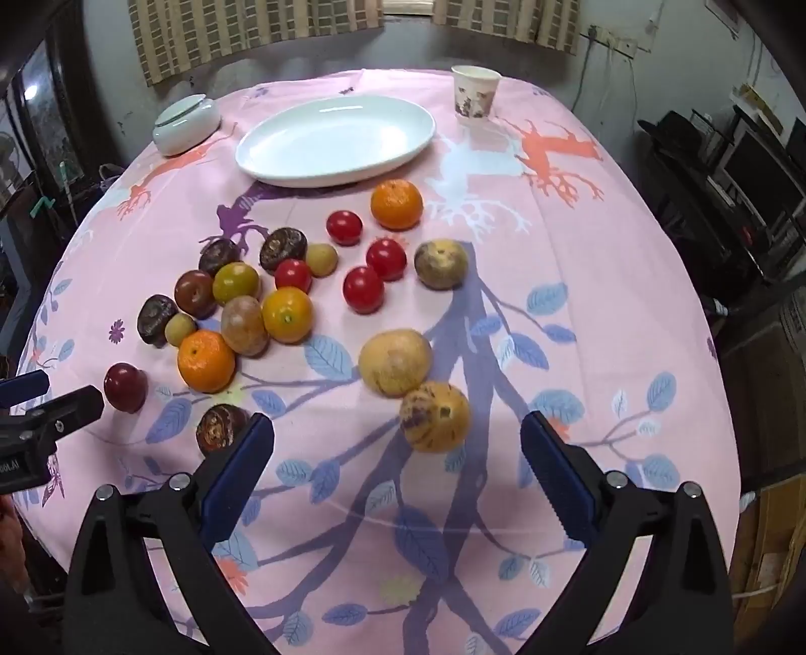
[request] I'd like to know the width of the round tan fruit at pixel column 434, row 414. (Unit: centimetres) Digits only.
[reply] 4.0
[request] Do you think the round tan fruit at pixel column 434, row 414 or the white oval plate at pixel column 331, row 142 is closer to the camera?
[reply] round tan fruit
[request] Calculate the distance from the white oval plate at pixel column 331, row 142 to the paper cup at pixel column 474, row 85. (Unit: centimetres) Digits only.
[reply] 21.7
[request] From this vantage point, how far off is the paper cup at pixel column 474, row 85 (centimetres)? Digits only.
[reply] 32.5
